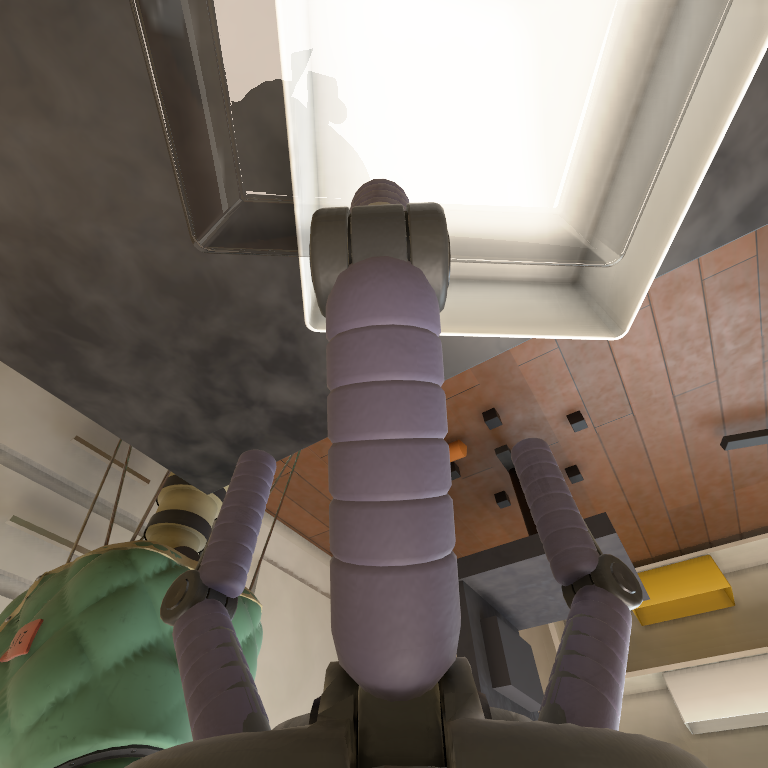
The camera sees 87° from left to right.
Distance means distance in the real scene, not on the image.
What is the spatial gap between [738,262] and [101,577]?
5.341 ft

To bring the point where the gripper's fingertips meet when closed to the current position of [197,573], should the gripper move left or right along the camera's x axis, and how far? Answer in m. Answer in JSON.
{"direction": "left", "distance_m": 0.054}

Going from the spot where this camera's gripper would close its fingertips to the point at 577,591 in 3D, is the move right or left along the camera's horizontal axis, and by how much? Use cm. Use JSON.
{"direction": "right", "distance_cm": 5.2}

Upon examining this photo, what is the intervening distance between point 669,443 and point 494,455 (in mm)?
691

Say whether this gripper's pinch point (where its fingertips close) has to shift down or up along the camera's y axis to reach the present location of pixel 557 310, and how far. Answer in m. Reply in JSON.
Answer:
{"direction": "up", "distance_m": 0.059}

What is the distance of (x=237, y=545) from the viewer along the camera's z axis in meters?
0.119

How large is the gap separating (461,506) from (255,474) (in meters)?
1.845

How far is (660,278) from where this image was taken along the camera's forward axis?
1165 mm

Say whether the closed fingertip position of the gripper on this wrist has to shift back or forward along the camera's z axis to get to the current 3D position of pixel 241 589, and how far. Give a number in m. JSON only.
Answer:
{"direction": "back", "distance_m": 0.017}

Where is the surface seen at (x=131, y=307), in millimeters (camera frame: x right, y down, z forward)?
(-224, -68, 358)

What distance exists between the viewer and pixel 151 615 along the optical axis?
57.4 cm

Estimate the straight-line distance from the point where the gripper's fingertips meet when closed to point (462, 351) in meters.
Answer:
0.273

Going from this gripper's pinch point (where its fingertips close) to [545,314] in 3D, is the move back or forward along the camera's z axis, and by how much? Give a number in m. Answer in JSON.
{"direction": "forward", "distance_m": 0.167}

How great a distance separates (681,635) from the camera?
209.5 cm

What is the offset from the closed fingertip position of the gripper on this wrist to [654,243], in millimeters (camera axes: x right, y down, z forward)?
(165, -89, 116)

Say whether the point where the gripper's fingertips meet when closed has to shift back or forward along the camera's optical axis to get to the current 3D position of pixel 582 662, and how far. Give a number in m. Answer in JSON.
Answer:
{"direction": "back", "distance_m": 0.046}

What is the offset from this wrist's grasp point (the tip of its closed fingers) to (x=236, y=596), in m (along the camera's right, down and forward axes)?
(-0.044, 0.058, -0.016)

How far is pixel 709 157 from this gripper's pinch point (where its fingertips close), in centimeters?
22.0

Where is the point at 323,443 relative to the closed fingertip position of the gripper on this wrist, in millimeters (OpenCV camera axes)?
(-238, 229, 1447)

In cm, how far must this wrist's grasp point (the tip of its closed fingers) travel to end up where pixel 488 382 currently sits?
131.6
